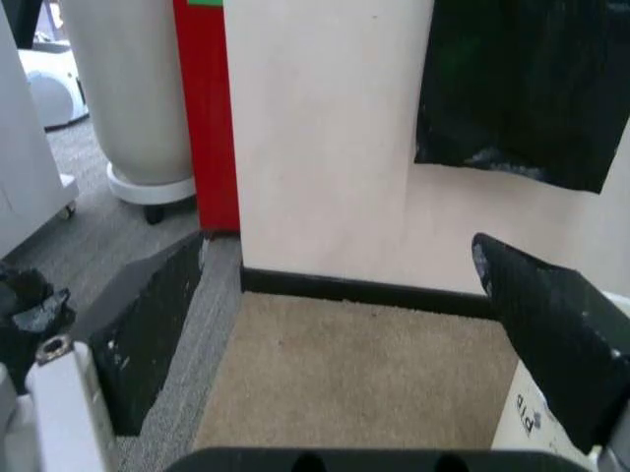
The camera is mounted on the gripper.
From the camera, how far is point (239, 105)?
Approximately 640 millimetres.
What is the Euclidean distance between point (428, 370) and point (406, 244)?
It comes to 210 millimetres.
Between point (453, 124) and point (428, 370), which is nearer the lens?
Point (453, 124) is nearer.
